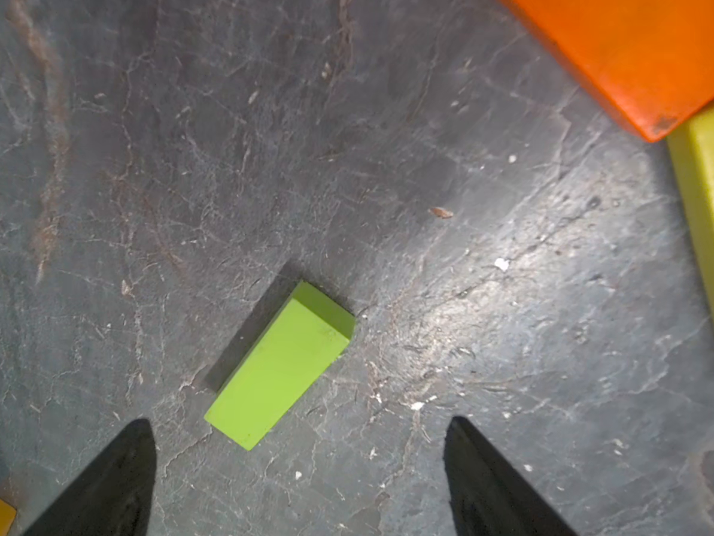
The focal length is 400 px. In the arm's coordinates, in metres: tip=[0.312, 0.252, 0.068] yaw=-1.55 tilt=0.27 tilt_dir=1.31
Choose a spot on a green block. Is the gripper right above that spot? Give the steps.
Green block: at (306, 338)
Going straight down, the gripper lands at: (343, 316)
Error right in the picture ≈ -0.012 m
Error up in the picture ≈ -0.008 m
Picture right, in the arm's axes = (cos(yaw), sin(yaw)) = (cos(-1.55), sin(-1.55)) = (0.021, -1.000)
Picture up, in the arm's axes = (-sin(yaw), cos(yaw)) = (1.000, 0.021)
Move = error right · picture right + error up · picture up = -0.012 · (0.021, -1.000) + (-0.008) · (1.000, 0.021) = (-0.008, 0.012) m
Target = tip + move = (0.312, 0.252) + (-0.008, 0.012) = (0.304, 0.264) m
Distance to move = √((-0.008)² + 0.012²) = 0.014 m
Lined up (within 0.02 m)? 0.014 < 0.02, so yes
